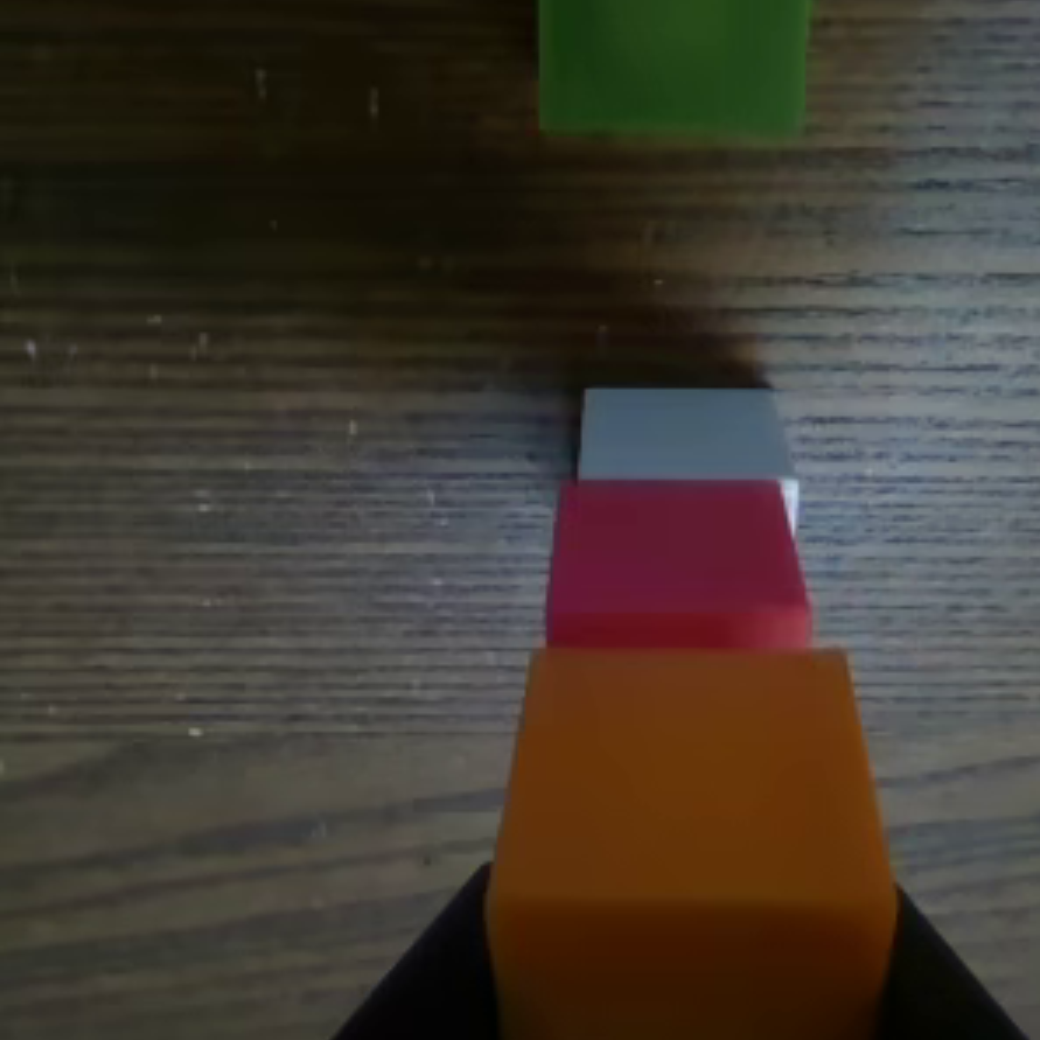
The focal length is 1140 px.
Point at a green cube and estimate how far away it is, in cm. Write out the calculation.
Position in the image: (677, 8)
Endpoints: (541, 12), (810, 12)
Apparent span = 810 - 541 = 269 px
Actual span ~ 2.5 cm
Distance from the camera = focal length * actual span / apparent span = 1140 * 2.5 / 269 = 10.6 cm
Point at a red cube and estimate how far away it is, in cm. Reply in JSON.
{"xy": [677, 569], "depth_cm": 11.1}
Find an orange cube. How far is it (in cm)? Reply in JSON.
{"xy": [695, 884], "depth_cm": 7.3}
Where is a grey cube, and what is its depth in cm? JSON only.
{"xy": [688, 435], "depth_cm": 14.0}
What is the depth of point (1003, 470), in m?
0.161
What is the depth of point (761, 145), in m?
0.138
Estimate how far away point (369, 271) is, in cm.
14.4
